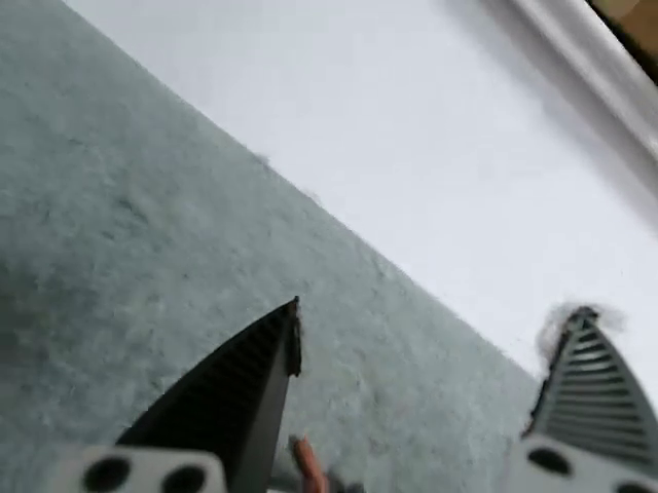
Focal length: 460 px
[request] how much behind the point at (238,209) is the point at (327,130)
In mm, please. Number only.
[reply] 61
[request] what is distance between the point at (589,467) and the point at (85,55)
In mm, please. Number only.
[reply] 409
[request] Which is further off, the point at (589,467) or the point at (304,272)?
[reply] point at (304,272)
[request] the point at (85,55) vs the point at (535,333), which is further away
[reply] point at (535,333)
